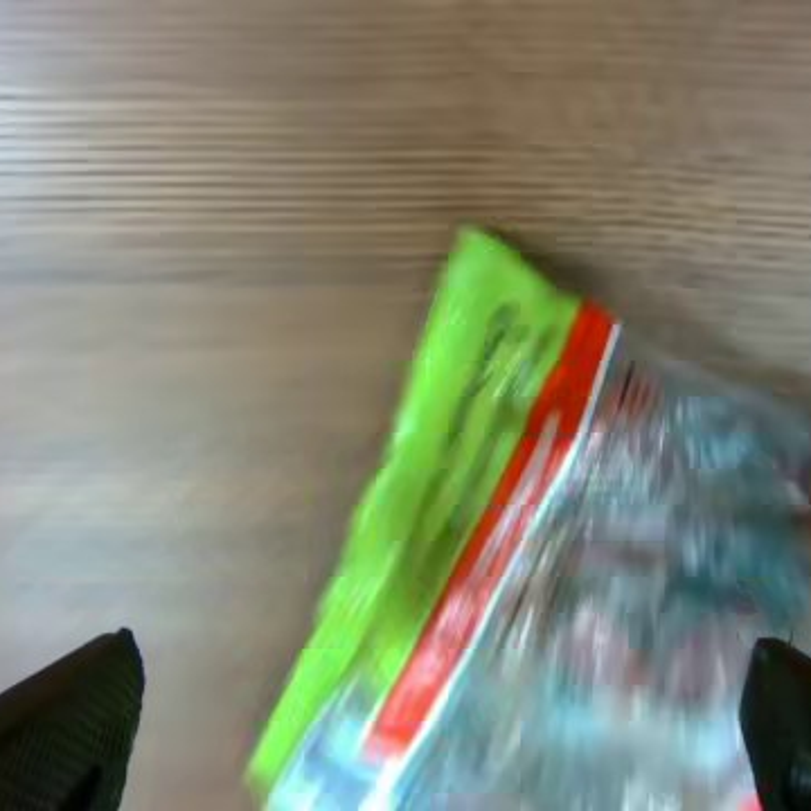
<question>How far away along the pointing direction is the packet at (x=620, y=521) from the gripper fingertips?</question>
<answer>3.4 cm</answer>
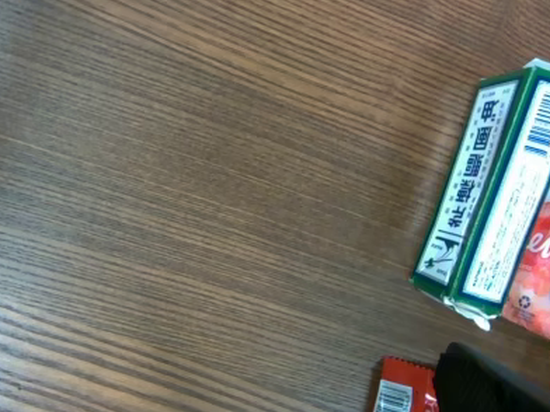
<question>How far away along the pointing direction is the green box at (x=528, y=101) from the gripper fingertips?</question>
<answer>9.7 cm</answer>
